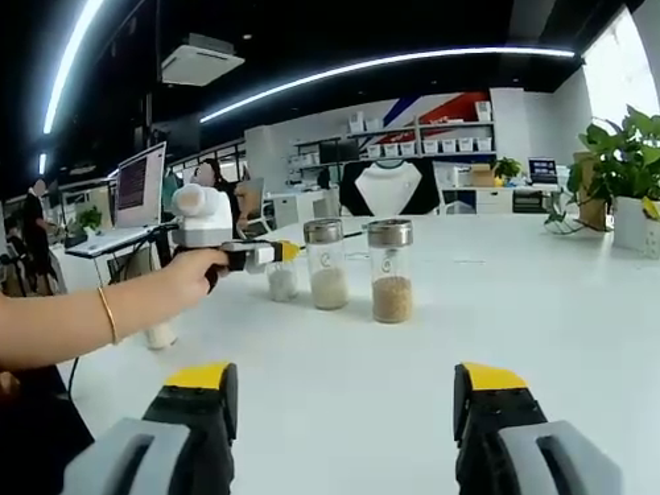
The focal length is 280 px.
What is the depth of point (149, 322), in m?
0.227
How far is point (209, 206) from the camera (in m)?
0.285
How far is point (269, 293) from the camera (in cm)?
46.2
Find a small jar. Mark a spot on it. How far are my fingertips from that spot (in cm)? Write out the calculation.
Where the fingertips would meet: at (368, 355), depth: about 12.8 cm
Small jar: at (391, 236), depth: about 31.0 cm
Forward = object depth - fingertip depth = 31.0 - 12.8 = 18.2 cm
Right of the fingertips: about 4.0 cm
Down from the fingertips: about -6.1 cm
Distance = sqrt(forward^2 + right^2 + down^2) = sqrt(18.2^2 + 4.0^2 + (-6.1)^2) = 19.6 cm
